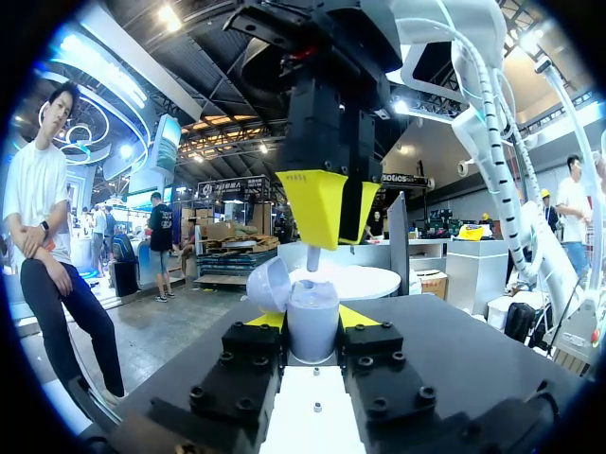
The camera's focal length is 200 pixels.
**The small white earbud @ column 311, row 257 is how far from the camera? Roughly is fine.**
11 cm

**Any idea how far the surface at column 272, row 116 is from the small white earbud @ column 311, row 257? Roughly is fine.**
556 cm

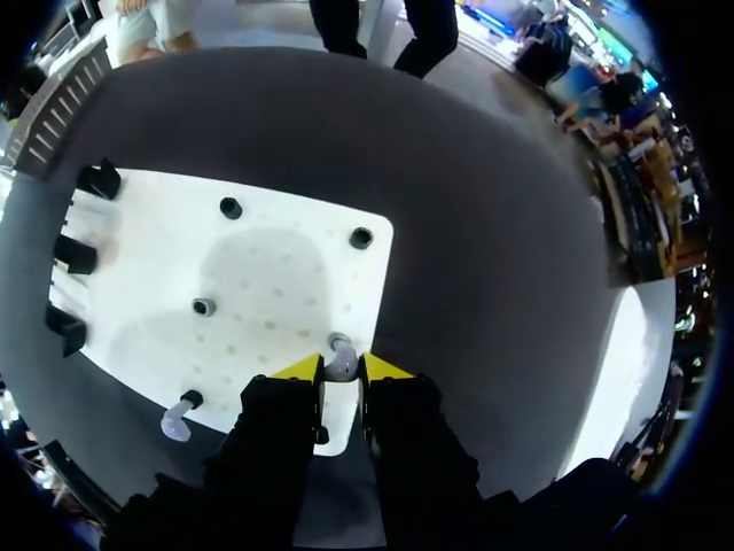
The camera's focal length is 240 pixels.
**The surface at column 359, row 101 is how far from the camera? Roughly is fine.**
16 cm

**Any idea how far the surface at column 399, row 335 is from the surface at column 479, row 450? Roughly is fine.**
13 cm

